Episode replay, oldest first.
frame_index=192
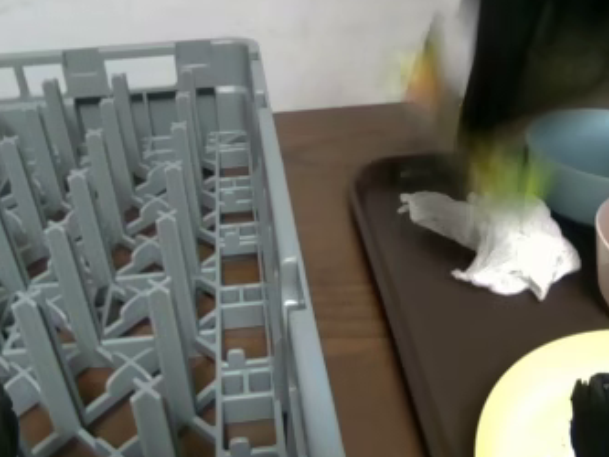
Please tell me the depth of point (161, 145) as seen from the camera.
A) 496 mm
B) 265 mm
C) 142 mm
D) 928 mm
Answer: A
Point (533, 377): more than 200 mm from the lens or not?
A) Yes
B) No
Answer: A
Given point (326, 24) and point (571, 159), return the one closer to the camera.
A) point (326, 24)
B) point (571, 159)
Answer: B
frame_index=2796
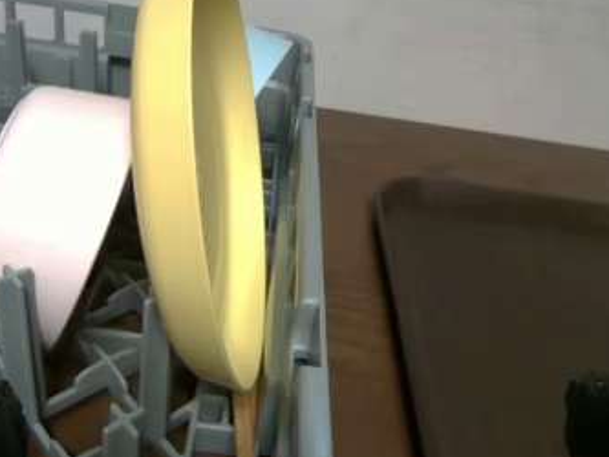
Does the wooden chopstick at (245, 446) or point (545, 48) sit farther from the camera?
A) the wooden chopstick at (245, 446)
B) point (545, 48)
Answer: B
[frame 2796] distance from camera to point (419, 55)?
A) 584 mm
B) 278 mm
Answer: A
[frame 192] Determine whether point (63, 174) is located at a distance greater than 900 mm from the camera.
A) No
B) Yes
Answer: A
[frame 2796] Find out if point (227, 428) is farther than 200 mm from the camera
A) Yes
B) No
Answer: A
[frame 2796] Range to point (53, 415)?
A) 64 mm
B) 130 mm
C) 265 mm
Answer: C
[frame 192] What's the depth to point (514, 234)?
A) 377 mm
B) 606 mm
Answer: A
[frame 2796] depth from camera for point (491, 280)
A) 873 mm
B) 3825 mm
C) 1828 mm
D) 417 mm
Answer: D
